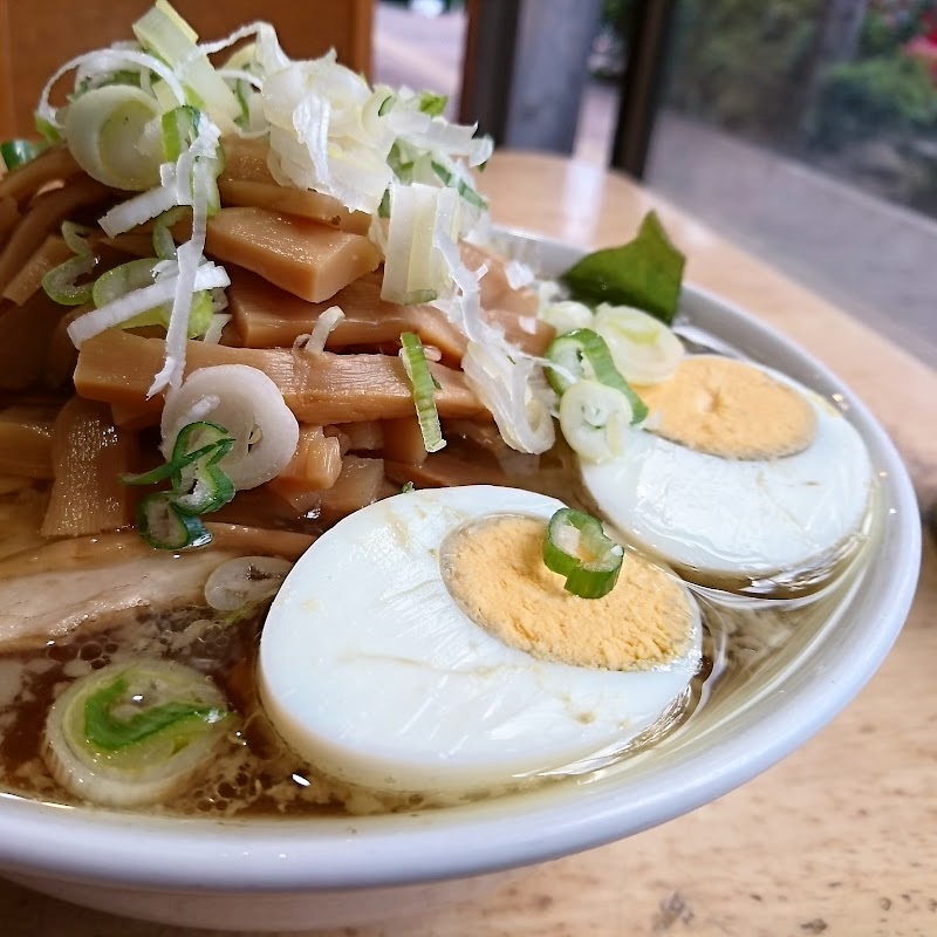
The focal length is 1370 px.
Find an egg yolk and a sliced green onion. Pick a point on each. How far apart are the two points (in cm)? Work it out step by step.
Egg yolk: at (556, 613), depth ≈ 15.9 cm
Sliced green onion: at (135, 732), depth ≈ 14.7 cm
Difference across the image ≈ 4.7 cm
Depth difference = 15.9 - 14.7 = 1.2 cm
Total distance = √(difference across the image² + depth difference²) = √(4.7² + 1.2²) = 4.9 cm
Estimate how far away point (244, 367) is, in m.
0.168
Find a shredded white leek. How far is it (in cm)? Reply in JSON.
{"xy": [141, 302], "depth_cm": 16.9}
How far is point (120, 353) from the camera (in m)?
0.168
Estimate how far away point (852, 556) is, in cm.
18.5
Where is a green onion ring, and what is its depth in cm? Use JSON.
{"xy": [422, 390], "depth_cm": 17.9}
